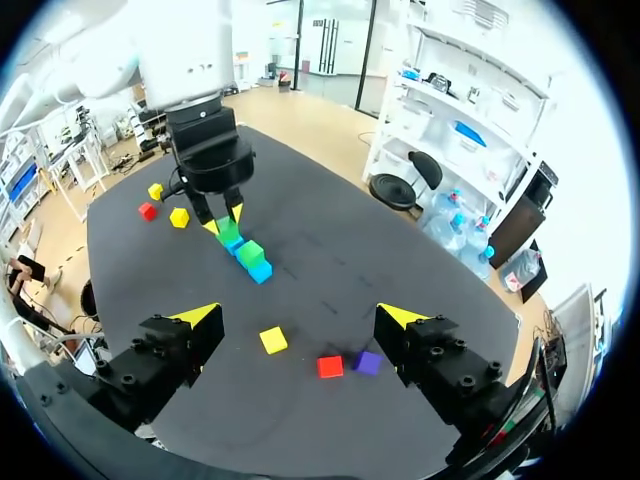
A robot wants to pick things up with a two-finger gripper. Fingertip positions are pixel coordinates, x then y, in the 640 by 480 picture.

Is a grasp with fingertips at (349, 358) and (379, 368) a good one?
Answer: Yes

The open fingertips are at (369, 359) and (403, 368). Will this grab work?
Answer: No

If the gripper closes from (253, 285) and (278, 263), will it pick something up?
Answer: No

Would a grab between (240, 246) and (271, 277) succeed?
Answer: Yes

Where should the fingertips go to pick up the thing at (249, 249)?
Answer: [[242, 273], [267, 254]]

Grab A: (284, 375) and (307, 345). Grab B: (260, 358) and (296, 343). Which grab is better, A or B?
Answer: B

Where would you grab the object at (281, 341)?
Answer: [[258, 348], [290, 336]]

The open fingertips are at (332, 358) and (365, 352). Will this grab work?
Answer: No

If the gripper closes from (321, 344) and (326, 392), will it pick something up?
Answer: Yes

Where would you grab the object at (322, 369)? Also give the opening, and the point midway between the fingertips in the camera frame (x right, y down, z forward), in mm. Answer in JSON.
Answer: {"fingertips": [[309, 369], [345, 366]], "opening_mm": 53, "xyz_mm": [32, 198, 262]}

